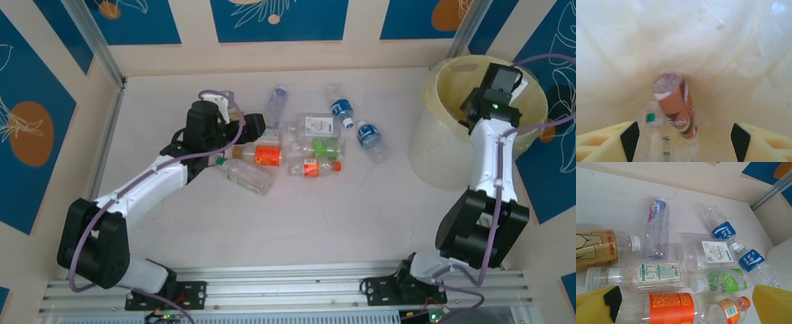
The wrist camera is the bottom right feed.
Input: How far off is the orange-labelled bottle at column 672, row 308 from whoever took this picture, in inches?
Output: Roughly 8.4 in.
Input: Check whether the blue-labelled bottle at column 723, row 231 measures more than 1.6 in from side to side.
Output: yes
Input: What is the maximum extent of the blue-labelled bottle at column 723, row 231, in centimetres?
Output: That's around 12.8 cm.
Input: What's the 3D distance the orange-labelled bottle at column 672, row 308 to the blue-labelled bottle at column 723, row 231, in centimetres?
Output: Roughly 26.9 cm.
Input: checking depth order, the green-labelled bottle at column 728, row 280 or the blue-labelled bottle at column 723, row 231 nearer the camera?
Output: The green-labelled bottle sits closer.
